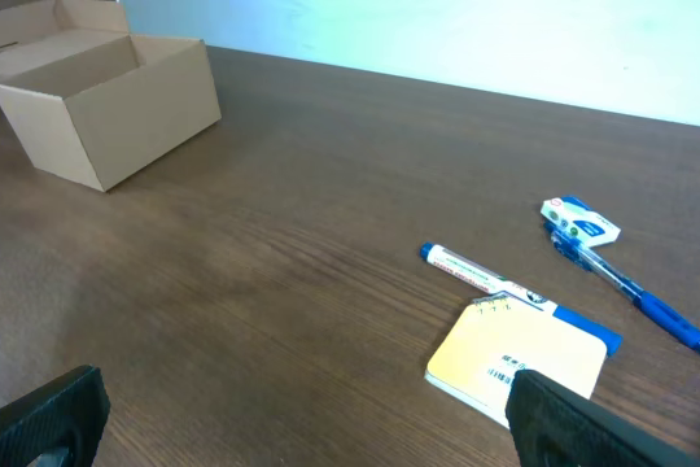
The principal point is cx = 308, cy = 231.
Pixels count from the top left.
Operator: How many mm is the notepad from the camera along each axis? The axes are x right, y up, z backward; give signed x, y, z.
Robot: (123, -65, -258)
